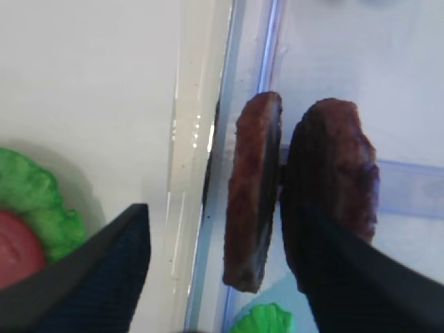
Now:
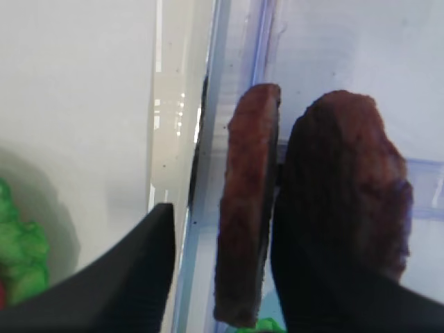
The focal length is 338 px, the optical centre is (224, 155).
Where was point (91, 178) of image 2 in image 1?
[121, 175]
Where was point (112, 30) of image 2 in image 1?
[142, 52]
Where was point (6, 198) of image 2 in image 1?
[53, 188]
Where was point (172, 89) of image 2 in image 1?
[191, 100]
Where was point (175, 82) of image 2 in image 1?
[194, 95]
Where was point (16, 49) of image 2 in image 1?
[64, 67]
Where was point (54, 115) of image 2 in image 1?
[93, 121]
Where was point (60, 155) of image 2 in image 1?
[96, 155]
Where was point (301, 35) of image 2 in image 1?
[301, 55]
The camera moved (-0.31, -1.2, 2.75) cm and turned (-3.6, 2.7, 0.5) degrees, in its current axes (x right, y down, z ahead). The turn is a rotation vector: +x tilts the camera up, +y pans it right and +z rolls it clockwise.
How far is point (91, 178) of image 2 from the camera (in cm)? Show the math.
Match in image 1: (121, 175)
Lens distortion: small
With the camera's turn undone = (121, 175) rotated by (3.6, -2.7, -0.5) degrees = (104, 155)
Shift in y = 155 - 178 = -23 px
Pixels from centre = 155 - 155 = 0 px
Depth = (focal length * move down - pixels from centre * move ahead) / shift = (338 * (-1.2) - 0 * 2.75) / (-23) = (-405.6 - 0) / (-23) = -405.6 / (-23) = 17.6 cm
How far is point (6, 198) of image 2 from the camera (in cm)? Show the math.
Match in image 1: (53, 188)
Lens distortion: small
With the camera's turn undone = (53, 188) rotated by (3.6, -2.7, -0.5) degrees = (34, 169)
Shift in y = 169 - 198 = -29 px
Pixels from centre = 169 - 155 = 14 px
Depth = (focal length * move down - pixels from centre * move ahead) / shift = (338 * (-1.2) - 14 * 2.75) / (-29) = (-405.6 - 38.5) / (-29) = -444.1 / (-29) = 15.3 cm
